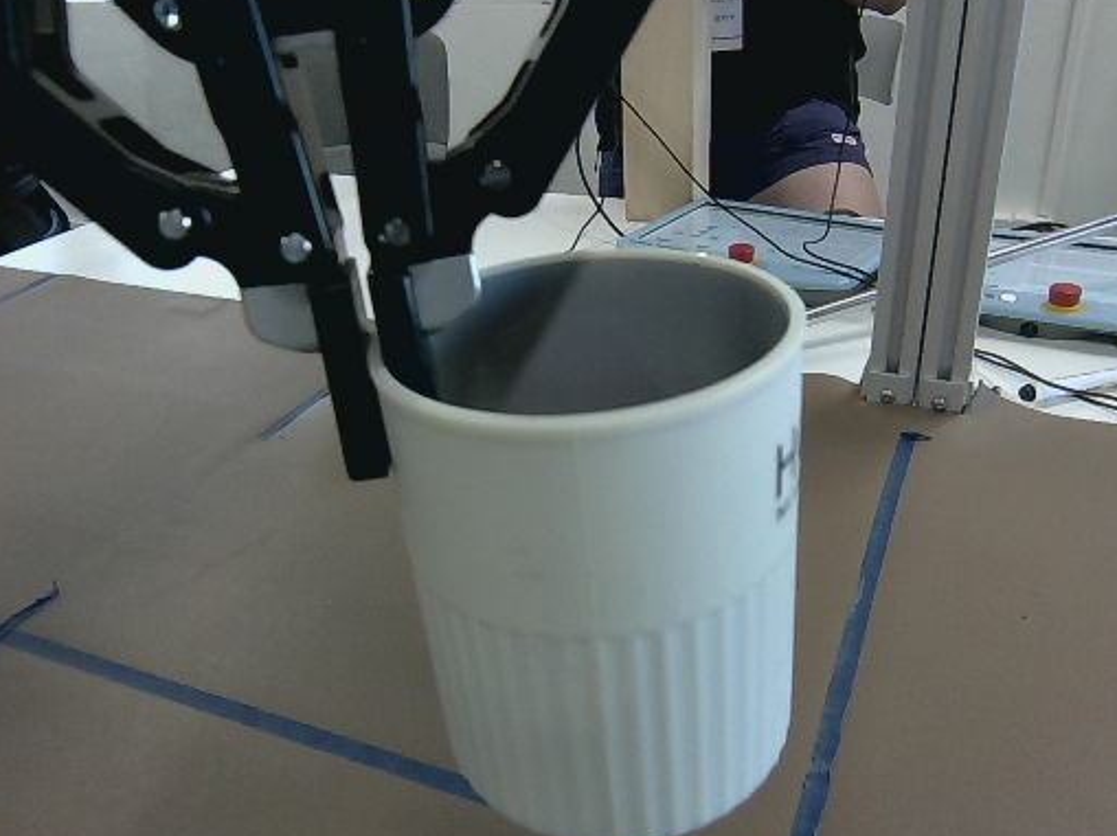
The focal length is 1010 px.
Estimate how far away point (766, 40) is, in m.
1.549
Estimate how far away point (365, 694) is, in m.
0.461
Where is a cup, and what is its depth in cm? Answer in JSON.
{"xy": [593, 466], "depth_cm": 18.7}
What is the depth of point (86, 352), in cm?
81.1
